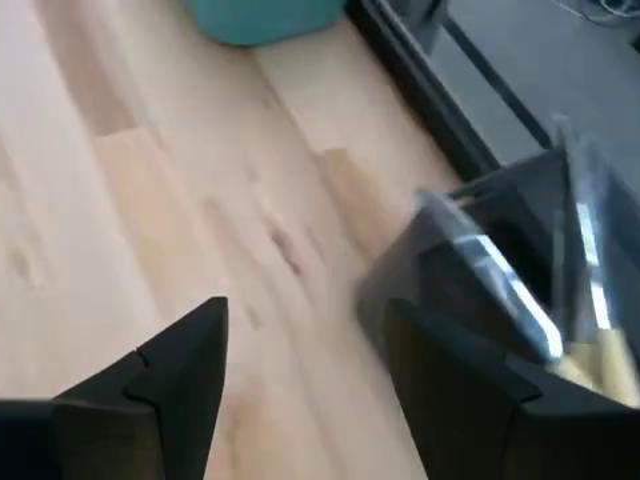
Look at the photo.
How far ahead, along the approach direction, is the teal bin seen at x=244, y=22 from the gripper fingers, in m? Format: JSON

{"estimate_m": 0.226}

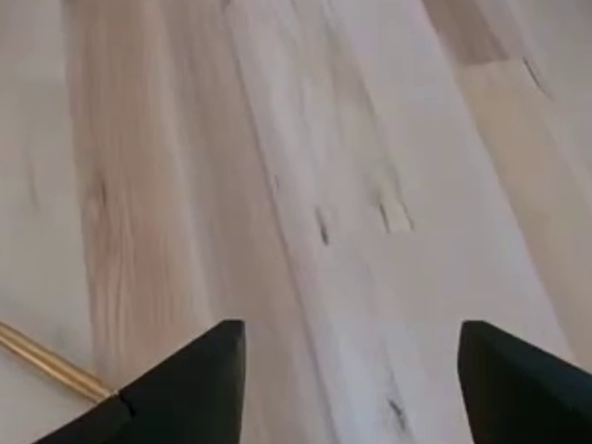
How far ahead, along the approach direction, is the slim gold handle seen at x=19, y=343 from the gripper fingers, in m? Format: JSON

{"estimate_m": 0.091}

